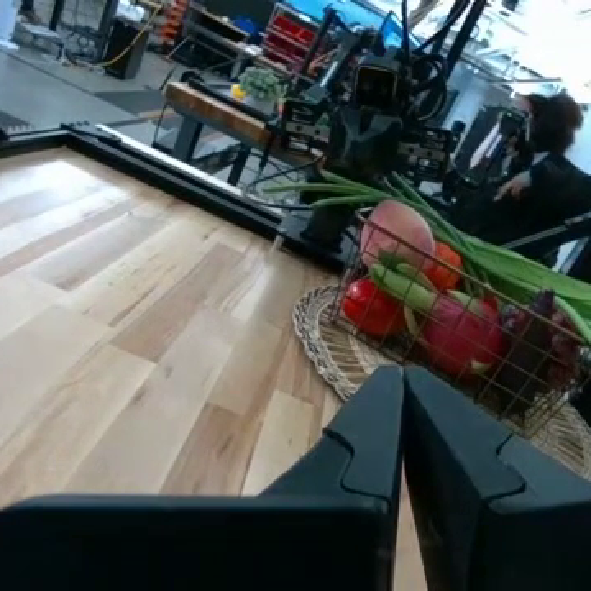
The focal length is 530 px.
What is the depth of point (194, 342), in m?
0.441
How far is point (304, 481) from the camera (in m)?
0.061
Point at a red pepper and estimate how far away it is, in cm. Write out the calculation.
Position in the image: (370, 306)
Endpoints: (347, 290), (398, 331)
Apparent span = sqrt((398 - 347)^2 + (331 - 290)^2) = 65 px
Actual span: about 7.3 cm
Distance = focal length * actual span / apparent span = 530 * 7.3 / 65 = 59.5 cm
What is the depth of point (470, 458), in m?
0.067
